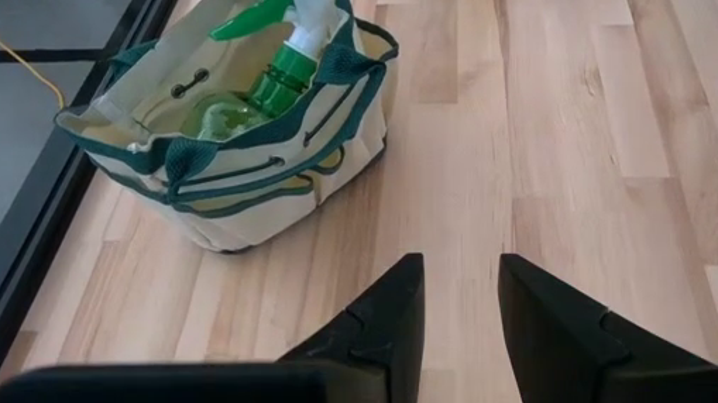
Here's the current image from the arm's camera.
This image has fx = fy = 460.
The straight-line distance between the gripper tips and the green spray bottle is 9.4 inches.
